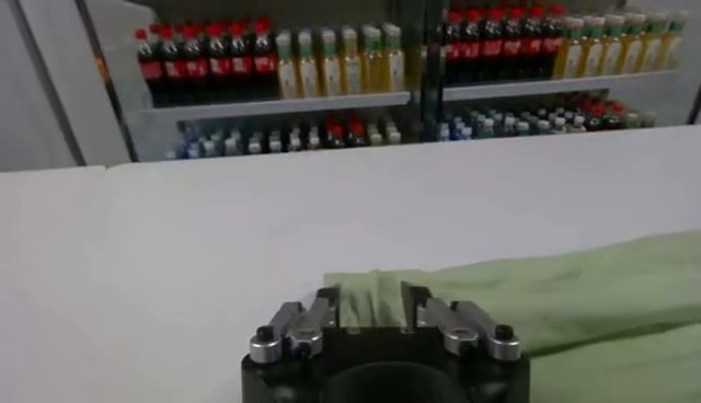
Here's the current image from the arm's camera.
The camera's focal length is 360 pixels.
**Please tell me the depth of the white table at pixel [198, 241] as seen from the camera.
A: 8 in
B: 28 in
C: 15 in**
C

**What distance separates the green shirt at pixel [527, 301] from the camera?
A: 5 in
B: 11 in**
B

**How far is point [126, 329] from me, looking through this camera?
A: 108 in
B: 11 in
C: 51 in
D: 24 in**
B

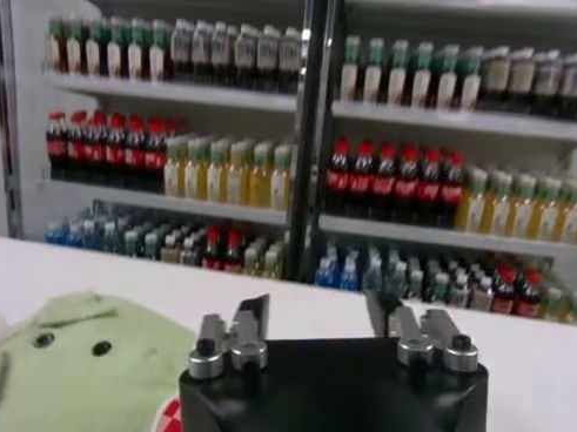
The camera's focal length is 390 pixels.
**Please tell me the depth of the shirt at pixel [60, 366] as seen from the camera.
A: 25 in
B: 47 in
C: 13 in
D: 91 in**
C

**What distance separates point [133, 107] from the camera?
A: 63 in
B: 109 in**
A

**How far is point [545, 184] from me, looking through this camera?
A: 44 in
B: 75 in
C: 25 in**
A

